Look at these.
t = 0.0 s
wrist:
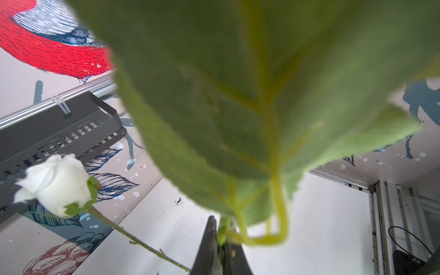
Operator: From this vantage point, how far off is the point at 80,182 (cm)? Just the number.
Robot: 14.8
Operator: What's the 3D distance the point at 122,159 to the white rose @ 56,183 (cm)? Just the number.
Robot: 45.7
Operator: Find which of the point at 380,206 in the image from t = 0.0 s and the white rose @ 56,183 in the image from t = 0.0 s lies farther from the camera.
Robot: point at 380,206 in the image from t = 0.0 s
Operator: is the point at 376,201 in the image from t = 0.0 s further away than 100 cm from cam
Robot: nope
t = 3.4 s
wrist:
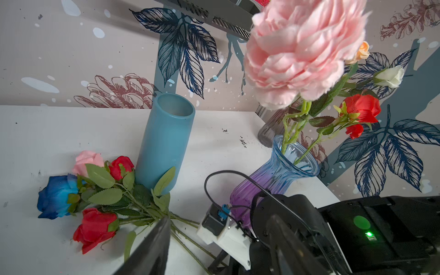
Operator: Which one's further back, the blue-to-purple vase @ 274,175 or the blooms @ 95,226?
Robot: blue-to-purple vase
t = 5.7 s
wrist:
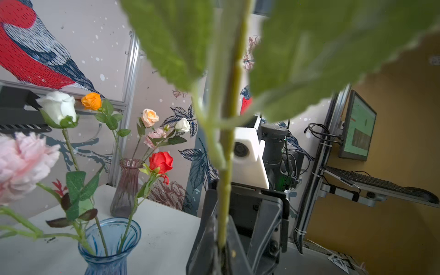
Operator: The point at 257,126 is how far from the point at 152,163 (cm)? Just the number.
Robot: 33.2
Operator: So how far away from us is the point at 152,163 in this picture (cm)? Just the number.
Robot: 40.0
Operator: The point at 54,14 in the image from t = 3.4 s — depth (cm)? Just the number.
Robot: 34.6
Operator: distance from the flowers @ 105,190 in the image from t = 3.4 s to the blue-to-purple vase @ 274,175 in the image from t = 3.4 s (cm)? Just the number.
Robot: 32.7
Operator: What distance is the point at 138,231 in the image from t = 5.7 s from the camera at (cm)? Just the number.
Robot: 32.2
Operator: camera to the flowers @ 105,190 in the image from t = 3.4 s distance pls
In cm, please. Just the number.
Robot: 28.5
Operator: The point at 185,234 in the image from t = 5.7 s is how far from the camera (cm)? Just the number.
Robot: 64.4
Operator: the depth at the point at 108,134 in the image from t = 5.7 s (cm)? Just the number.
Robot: 80.7
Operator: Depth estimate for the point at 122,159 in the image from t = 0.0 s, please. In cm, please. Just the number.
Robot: 54.5
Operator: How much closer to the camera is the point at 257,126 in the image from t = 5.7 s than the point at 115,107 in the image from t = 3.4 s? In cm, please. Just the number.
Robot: 37.7
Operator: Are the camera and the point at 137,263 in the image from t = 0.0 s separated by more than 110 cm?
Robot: nope
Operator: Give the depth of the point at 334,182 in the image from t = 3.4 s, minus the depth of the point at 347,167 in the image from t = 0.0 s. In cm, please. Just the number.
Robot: 14.2
